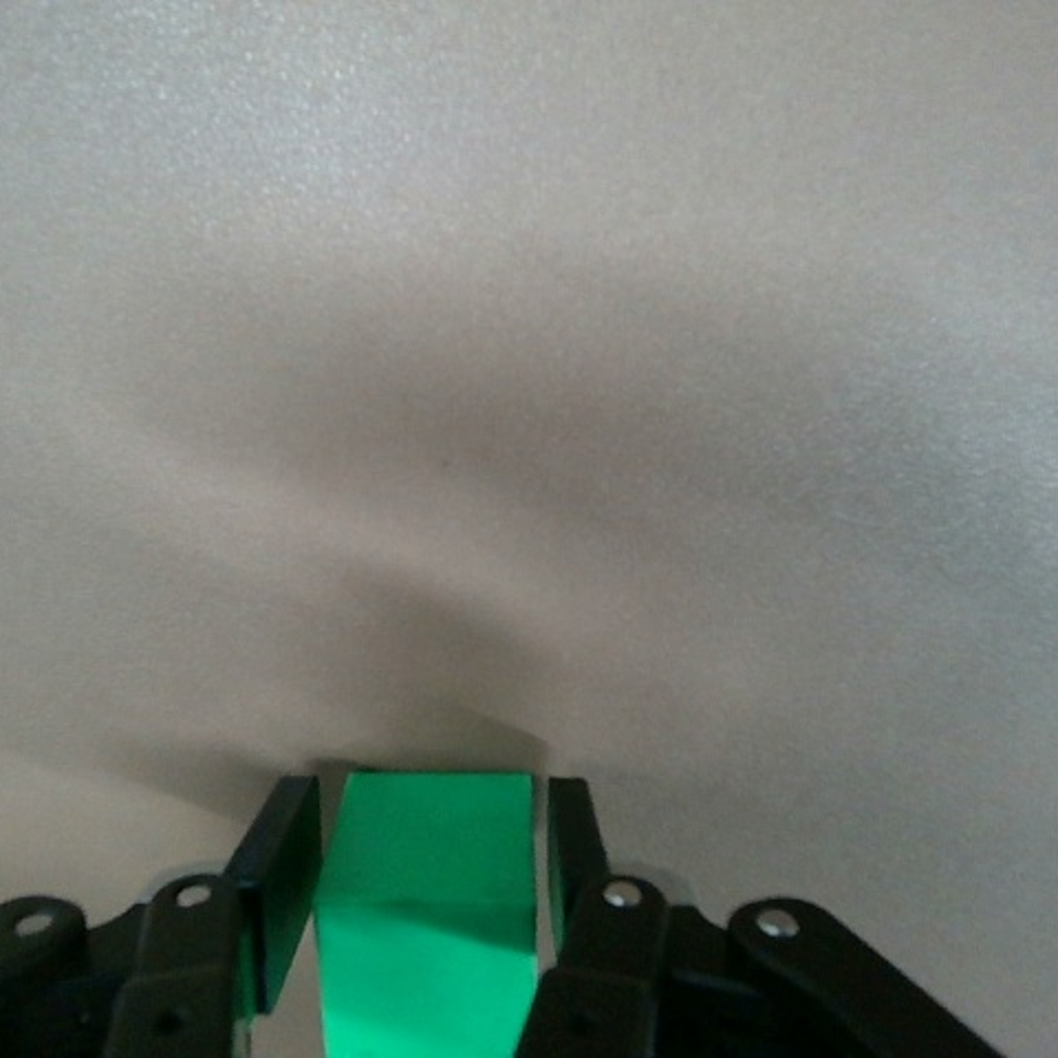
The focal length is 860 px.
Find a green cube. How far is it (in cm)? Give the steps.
Location: (430, 882)
Edges: (314, 913), (534, 913)
Size in the image = 534 - 314 = 220 px
Actual size ≈ 3.3 cm
Depth = focal length * actual size / size in the image = 860 * 3.3 / 220 = 12.9 cm
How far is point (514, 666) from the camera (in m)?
0.154
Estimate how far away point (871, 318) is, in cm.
13.3
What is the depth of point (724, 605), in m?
0.150
